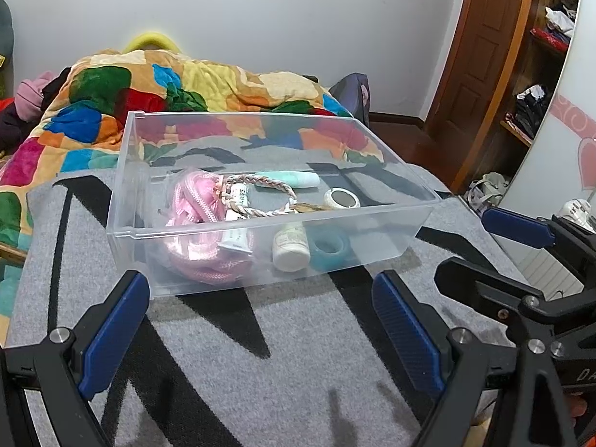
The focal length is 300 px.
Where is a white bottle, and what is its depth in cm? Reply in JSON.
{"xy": [290, 246], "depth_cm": 19.5}
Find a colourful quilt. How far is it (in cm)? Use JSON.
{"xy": [184, 87], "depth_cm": 78.3}
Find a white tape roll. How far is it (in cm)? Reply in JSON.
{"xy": [341, 198], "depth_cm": 28.4}
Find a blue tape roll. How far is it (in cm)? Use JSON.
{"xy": [330, 249], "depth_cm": 21.3}
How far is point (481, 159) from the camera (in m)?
1.239
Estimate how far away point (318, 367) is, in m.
0.170
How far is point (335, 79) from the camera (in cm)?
189.8
